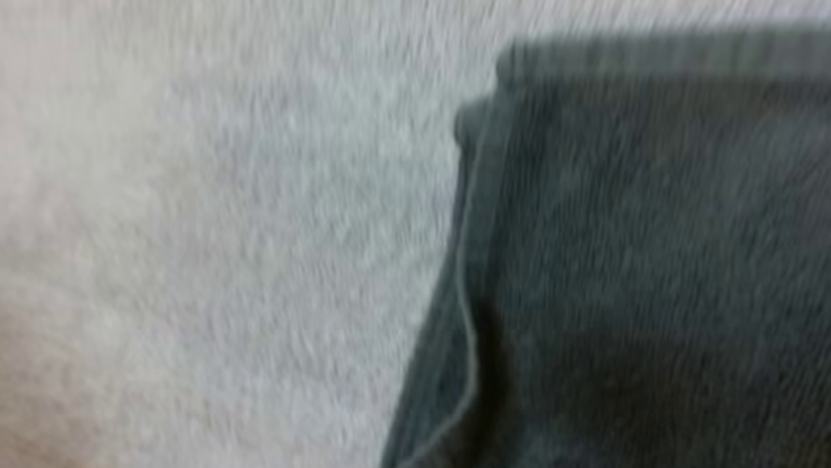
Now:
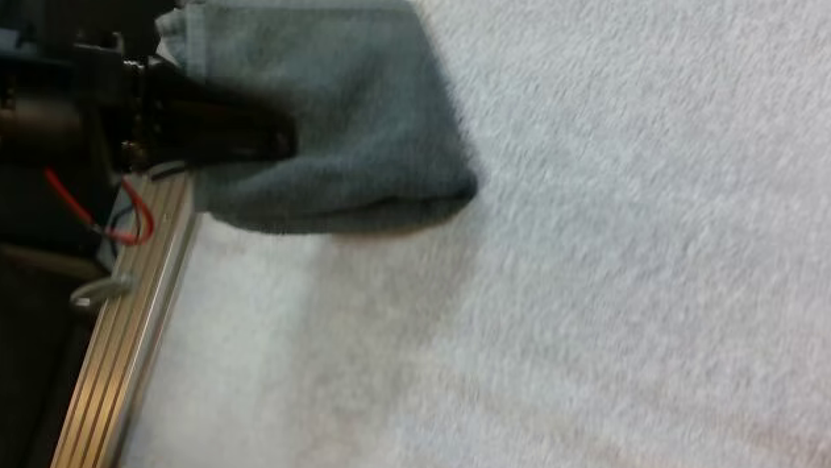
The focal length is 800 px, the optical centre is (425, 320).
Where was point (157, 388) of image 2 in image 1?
out of view
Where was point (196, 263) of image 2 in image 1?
out of view
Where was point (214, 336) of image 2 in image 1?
out of view
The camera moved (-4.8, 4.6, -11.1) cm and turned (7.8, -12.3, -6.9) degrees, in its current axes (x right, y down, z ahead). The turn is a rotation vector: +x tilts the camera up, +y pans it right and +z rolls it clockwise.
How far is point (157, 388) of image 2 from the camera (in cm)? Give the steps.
Match in image 1: out of view, so can't triangulate
Estimated depth ≈ 62.3 cm
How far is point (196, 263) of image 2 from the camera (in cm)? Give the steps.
Match in image 1: out of view, so can't triangulate
Estimated depth ≈ 61.7 cm
